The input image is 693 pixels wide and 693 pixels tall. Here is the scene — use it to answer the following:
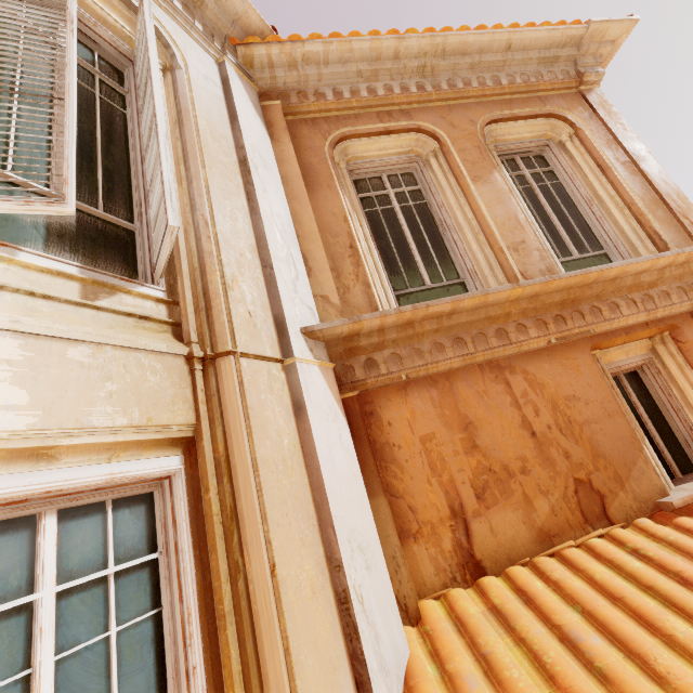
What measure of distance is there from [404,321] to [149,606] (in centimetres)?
267

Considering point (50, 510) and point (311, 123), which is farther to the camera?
point (311, 123)

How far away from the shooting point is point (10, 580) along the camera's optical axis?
143 cm

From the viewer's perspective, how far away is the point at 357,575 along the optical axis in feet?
7.57

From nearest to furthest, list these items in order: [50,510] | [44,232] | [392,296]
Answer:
[50,510] < [44,232] < [392,296]

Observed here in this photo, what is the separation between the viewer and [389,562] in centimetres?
279

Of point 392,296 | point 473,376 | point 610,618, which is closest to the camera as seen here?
point 610,618

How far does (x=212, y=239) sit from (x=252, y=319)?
0.69 m

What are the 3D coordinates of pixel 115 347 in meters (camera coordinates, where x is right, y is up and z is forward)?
(-1.26, 0.00, 1.89)

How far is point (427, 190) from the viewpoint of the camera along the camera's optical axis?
495 centimetres

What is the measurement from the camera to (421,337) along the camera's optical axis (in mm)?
3518

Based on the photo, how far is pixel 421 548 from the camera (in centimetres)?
297

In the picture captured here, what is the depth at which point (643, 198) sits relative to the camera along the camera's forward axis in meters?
4.71

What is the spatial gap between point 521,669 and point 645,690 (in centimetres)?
63

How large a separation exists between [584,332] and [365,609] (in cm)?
348

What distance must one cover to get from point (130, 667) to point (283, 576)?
2.50 ft

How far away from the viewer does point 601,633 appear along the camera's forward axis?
2295 mm

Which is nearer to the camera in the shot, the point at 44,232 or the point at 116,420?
the point at 116,420

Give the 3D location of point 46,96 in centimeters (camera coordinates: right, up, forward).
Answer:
(-177, 147, 204)

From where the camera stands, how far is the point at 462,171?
4594 mm

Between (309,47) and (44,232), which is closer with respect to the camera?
(44,232)

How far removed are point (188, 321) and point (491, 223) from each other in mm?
3707

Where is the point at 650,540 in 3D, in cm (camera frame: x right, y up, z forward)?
(261, -167, 298)
